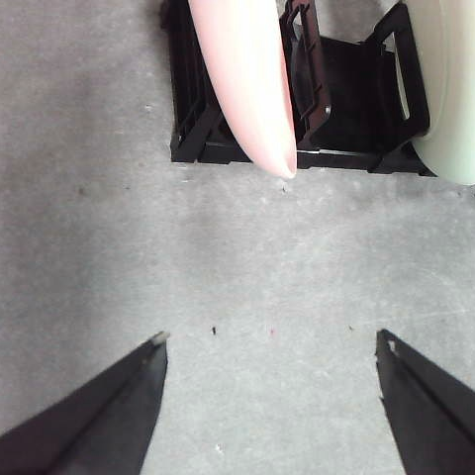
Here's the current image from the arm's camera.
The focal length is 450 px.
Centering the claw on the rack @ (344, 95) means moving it 0.062 metres right and 0.050 metres up.
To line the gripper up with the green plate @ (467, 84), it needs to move 0.111 metres right.
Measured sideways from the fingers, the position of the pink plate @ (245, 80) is 0.014 metres left.
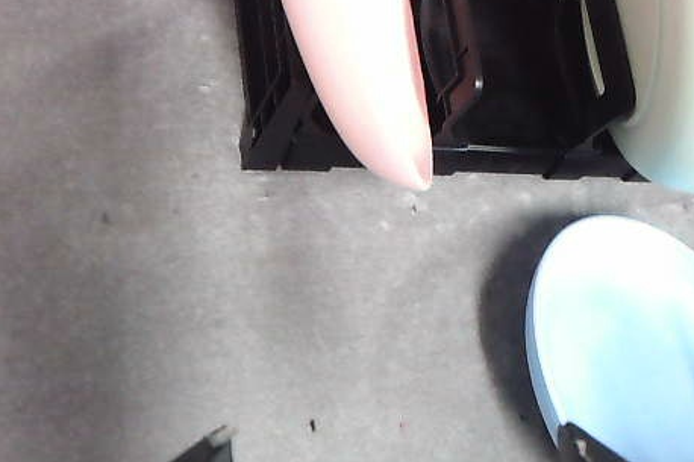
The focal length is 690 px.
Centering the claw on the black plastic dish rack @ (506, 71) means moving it 0.061 metres right and 0.046 metres up.
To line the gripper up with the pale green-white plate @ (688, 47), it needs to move 0.110 metres right.
